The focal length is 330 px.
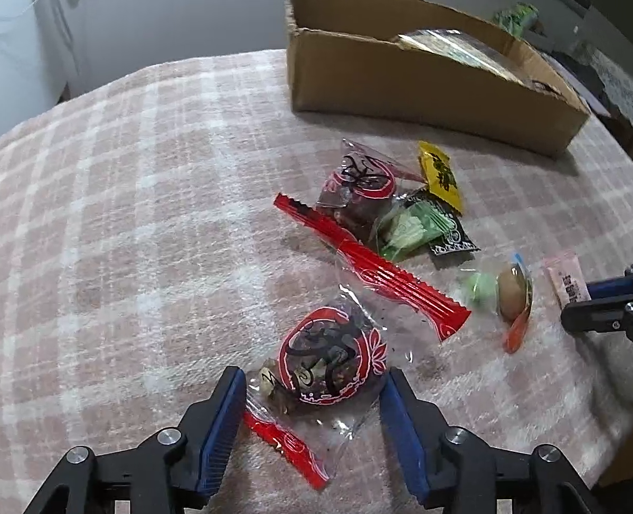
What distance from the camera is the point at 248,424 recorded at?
0.111m

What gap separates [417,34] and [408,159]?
0.525ft

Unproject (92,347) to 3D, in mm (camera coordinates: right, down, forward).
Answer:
(-103, 39, 118)

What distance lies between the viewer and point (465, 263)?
0.160 m

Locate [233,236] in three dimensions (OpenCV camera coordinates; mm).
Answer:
(-40, -10, 154)

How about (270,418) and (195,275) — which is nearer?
(270,418)

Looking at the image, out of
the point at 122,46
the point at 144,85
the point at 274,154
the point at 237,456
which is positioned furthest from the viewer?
the point at 122,46

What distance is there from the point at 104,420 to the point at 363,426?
11.0 centimetres

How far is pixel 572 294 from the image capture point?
0.150 meters

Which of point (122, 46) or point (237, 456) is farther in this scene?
point (122, 46)

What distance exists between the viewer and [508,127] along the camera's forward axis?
209 millimetres

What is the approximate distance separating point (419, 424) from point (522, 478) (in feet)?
0.116

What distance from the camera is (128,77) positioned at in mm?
222

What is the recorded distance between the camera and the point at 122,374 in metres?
0.115

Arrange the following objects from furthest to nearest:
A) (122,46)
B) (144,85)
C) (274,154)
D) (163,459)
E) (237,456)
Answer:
(122,46) → (144,85) → (274,154) → (237,456) → (163,459)

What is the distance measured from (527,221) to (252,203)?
175mm

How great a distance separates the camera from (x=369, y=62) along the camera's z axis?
171 millimetres

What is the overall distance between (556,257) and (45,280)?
30.8 centimetres

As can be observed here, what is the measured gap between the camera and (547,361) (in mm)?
136

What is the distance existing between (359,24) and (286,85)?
0.137m

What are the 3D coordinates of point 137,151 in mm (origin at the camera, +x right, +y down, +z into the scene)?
(-115, -72, 181)

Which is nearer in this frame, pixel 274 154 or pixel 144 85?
pixel 274 154

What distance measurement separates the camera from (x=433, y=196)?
0.561 ft
